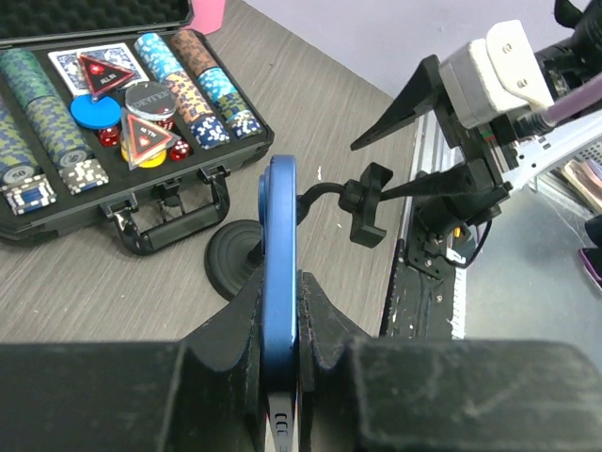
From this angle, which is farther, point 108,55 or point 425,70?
point 108,55

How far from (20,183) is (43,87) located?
0.384 ft

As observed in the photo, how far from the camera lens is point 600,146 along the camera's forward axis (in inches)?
38.07

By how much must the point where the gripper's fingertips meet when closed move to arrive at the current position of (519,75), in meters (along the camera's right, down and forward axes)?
(0.123, -0.097, 0.067)

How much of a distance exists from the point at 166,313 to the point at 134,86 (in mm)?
266

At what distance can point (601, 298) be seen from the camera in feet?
2.638

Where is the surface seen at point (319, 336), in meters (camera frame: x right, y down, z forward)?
(0.004, 0.023, 0.084)

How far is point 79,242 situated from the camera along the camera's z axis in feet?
1.388

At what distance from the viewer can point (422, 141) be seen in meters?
0.787

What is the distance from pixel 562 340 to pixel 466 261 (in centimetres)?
21.5

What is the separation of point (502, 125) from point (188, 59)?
0.413 metres

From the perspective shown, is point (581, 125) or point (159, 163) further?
point (581, 125)

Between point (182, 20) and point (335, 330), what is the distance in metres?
0.597

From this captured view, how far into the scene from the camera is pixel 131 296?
0.421 meters

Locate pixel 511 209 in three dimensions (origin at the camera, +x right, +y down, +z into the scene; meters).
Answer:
(0.412, -0.032, 0.808)

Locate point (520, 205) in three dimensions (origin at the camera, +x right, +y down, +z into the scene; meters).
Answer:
(0.440, -0.041, 0.827)

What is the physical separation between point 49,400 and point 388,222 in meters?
0.633

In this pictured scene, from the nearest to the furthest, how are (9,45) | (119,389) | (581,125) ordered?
(119,389) → (9,45) → (581,125)

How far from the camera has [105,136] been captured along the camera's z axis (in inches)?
16.99

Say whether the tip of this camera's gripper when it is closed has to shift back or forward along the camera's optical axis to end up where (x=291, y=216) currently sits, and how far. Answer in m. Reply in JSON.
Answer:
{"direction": "back", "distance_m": 0.044}

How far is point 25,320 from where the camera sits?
1.213 ft

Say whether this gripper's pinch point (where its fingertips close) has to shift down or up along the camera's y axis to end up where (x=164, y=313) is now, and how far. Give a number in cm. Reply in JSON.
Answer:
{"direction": "down", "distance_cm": 7.4}

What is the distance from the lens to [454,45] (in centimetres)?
74.9

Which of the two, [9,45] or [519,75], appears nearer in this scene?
[519,75]

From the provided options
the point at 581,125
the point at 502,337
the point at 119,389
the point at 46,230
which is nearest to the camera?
the point at 119,389

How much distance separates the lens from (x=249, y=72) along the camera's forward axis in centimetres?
66.3

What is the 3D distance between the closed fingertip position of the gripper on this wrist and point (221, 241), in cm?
34.7
